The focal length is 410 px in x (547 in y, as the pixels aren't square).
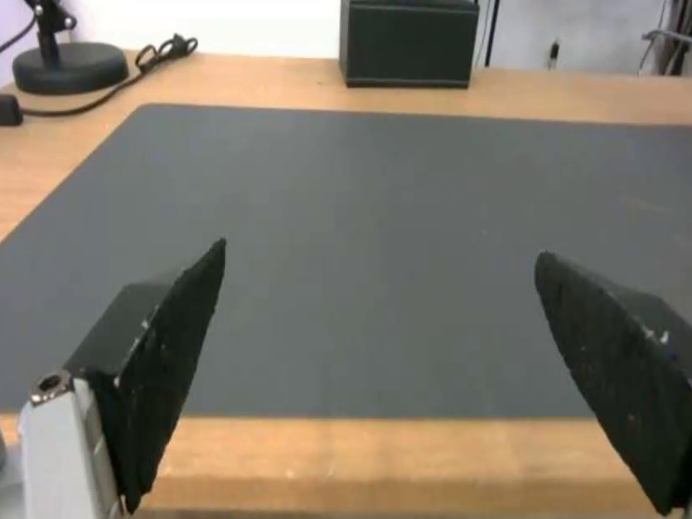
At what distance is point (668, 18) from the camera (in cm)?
188.2

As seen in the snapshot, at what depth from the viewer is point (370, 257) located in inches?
12.74

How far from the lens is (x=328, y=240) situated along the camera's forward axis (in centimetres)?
33.8

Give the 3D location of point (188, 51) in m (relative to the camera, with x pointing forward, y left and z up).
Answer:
(0.733, 0.287, 0.284)

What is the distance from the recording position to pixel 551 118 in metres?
0.569

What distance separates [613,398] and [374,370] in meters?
0.162

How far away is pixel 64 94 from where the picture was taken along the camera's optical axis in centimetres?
55.8

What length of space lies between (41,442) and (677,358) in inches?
4.62

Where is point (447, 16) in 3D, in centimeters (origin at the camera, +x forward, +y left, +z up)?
(60.0, -15.2, 27.1)

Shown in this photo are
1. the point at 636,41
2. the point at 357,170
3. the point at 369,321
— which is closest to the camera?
the point at 369,321

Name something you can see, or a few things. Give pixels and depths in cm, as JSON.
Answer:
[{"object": "black tissue box", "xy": [407, 38], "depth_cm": 60.8}]

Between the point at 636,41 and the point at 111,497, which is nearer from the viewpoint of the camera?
the point at 111,497

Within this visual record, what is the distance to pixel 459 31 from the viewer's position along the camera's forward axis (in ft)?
1.996

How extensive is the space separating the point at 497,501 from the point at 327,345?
117mm

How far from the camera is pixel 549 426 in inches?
8.84

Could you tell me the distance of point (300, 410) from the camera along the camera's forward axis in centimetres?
22.6

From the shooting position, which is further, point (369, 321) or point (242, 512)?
point (369, 321)

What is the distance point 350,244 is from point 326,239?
2.1cm
